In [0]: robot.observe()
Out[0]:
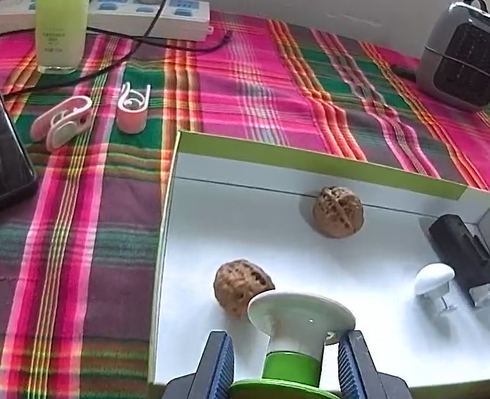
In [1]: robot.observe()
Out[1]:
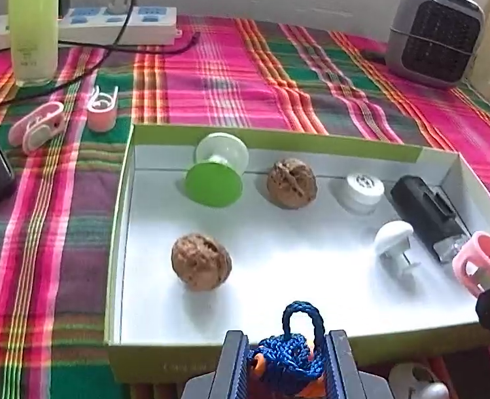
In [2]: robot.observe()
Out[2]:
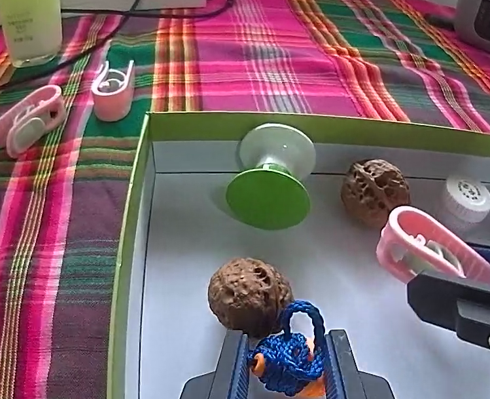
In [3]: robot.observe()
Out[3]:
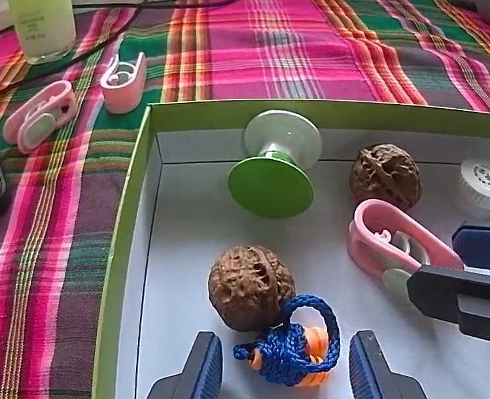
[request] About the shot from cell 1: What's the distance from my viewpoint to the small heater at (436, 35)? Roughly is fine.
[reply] Close to 0.43 m.
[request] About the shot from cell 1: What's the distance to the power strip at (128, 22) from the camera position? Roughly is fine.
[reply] Somewhere near 0.41 m.
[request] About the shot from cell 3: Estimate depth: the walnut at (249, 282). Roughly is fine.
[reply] The depth is 0.12 m.
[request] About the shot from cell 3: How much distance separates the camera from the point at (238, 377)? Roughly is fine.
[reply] Estimated at 0.12 m.
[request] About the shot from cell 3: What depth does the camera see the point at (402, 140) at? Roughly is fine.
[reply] I'd estimate 0.18 m.
